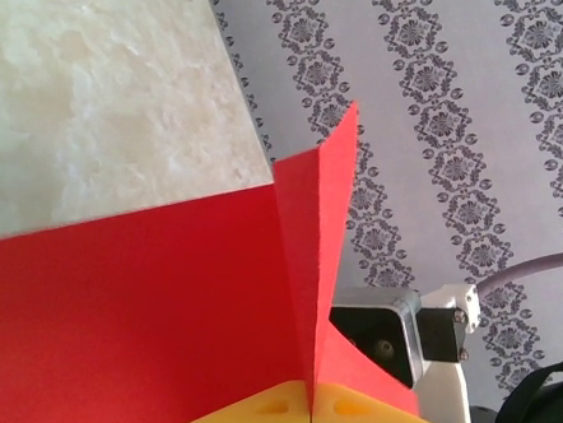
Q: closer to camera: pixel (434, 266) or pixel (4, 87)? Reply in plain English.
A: Comparing pixel (434, 266) with pixel (4, 87), the nearer to the camera is pixel (4, 87).
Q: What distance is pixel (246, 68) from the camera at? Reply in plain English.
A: From the lens, pixel (246, 68) is about 70.5 cm away.
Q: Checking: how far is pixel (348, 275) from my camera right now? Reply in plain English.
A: Pixel (348, 275) is at a depth of 72.0 cm.
